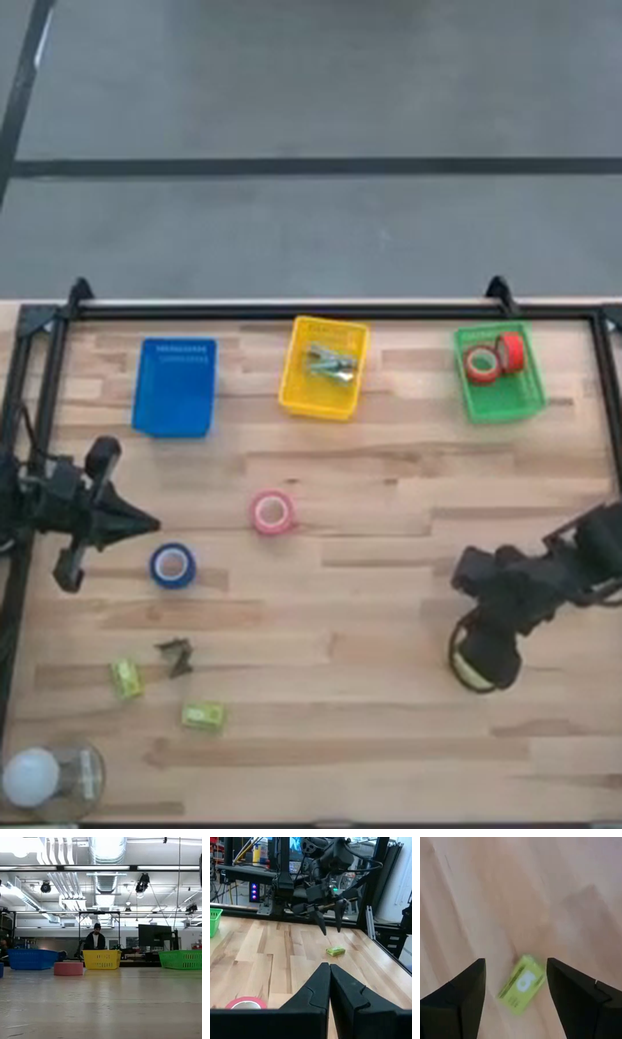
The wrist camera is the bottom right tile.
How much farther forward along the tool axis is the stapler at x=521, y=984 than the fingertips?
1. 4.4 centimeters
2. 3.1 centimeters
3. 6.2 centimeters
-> 1
